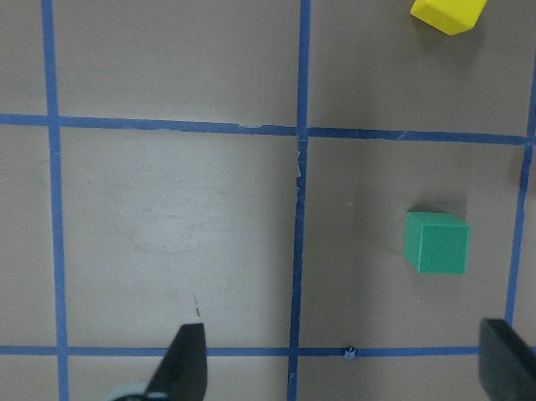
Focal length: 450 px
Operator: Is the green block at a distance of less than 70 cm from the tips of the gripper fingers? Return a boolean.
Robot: True
